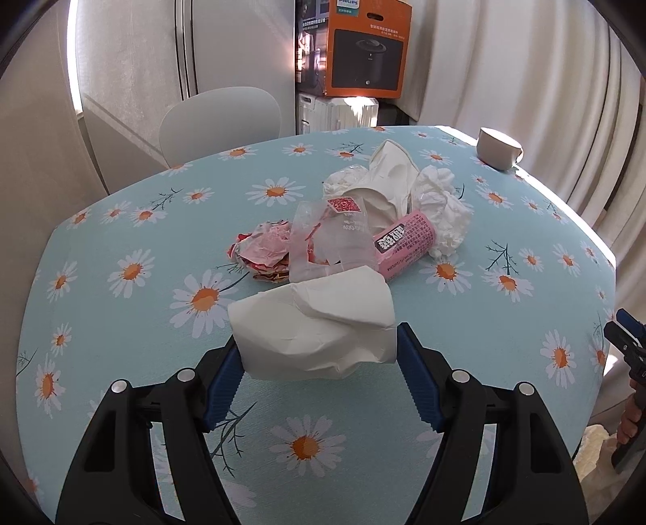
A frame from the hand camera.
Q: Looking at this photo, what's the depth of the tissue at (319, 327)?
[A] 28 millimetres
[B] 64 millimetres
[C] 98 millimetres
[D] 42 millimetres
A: C
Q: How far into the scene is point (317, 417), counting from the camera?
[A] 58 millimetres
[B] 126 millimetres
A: B
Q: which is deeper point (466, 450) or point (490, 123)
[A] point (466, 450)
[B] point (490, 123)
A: B
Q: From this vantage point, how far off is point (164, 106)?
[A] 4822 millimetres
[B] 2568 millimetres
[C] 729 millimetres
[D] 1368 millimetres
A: C
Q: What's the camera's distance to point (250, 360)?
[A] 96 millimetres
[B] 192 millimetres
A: A
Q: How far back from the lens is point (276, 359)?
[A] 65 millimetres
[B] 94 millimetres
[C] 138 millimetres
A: B
